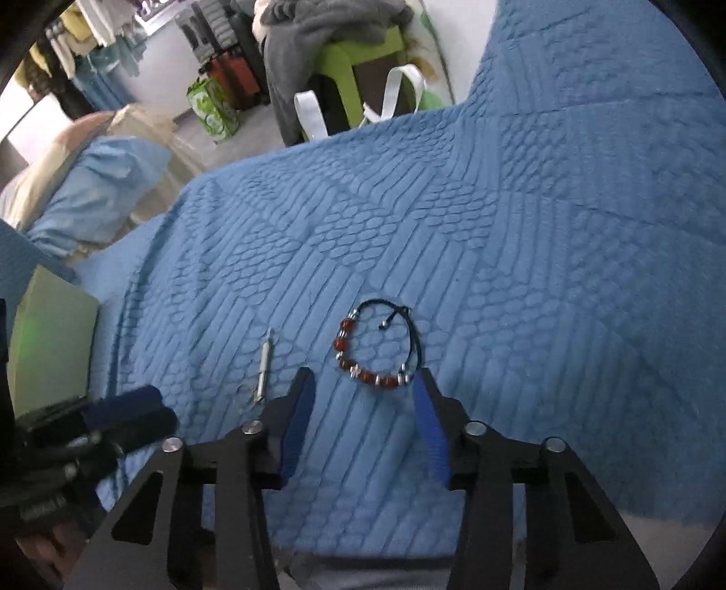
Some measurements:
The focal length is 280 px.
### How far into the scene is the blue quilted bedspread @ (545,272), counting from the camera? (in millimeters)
147 mm.

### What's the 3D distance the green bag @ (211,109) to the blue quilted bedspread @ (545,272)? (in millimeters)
1471 mm.

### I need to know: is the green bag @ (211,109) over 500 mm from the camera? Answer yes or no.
Yes.

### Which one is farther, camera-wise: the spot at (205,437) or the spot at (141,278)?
The spot at (141,278).

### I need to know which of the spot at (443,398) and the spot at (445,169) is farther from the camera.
The spot at (445,169).

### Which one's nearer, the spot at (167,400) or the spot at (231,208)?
The spot at (167,400).

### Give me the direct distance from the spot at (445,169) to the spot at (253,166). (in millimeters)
196 mm.

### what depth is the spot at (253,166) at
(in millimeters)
258 mm.

